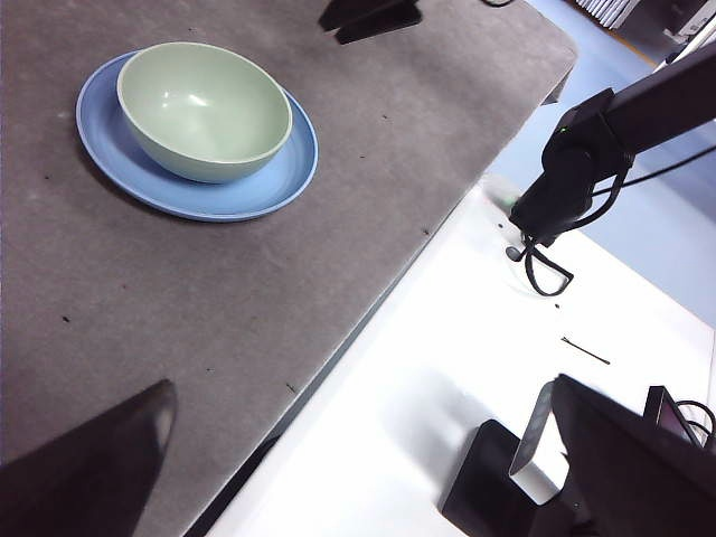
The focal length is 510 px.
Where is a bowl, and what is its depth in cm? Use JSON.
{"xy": [205, 111], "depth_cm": 47.5}
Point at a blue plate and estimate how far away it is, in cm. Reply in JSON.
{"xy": [252, 196], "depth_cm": 44.7}
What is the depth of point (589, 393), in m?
0.108
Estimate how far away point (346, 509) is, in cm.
34.6
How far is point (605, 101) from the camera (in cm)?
45.3
